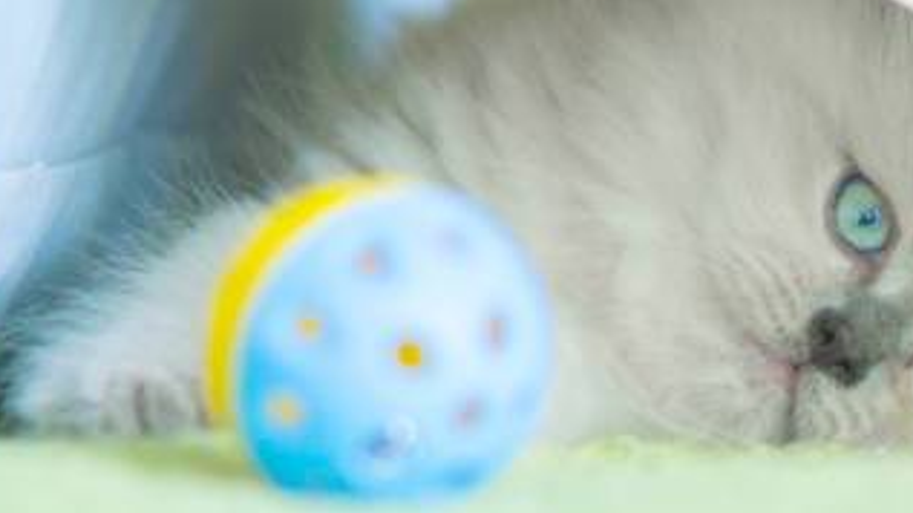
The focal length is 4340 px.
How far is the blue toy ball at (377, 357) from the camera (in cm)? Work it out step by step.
Edges: (206, 338), (552, 338)
True span ≈ 4.1 cm
Apparent span = 552 - 206 = 346 px
Distance from the camera = focal length * true span / apparent span = 4340 * 4.1 / 346 = 51.4 cm
